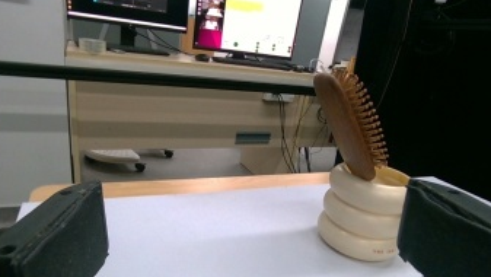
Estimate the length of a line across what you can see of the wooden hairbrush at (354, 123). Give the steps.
Actual size ≈ 12.4 cm
Endpoints: (334, 72), (375, 176)
Size in the image = sqrt((375 - 334)^2 + (176 - 72)^2) = 112 px
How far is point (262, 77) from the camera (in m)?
1.59
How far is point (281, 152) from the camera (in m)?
1.87
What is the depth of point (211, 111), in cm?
158.3
